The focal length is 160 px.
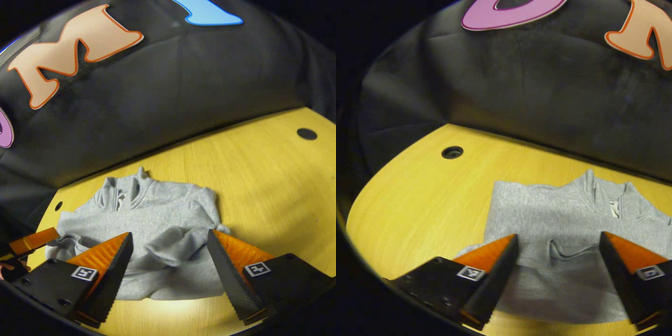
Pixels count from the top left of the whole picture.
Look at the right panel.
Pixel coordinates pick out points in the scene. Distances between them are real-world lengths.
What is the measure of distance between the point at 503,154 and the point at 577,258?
0.273 meters

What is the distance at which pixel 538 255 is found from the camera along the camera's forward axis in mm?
158

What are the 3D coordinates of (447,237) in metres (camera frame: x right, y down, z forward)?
(-0.088, 0.103, 0.187)

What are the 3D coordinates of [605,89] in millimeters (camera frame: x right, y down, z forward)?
(188, -189, 230)

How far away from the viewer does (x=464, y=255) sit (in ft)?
0.345

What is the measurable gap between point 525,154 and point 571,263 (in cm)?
27.1

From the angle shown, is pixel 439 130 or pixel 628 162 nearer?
pixel 628 162

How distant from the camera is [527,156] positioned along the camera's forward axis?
0.349 meters

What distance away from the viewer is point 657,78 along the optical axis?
0.493ft

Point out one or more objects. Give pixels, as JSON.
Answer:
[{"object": "garment", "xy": [564, 225]}]

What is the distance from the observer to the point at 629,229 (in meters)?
0.181

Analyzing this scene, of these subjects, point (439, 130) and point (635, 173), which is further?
point (439, 130)

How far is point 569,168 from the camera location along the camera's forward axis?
326 millimetres

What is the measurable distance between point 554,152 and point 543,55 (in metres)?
0.266

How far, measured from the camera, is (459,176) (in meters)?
0.287

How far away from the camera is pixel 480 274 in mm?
76

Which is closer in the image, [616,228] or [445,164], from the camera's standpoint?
[616,228]

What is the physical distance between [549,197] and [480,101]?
309 millimetres
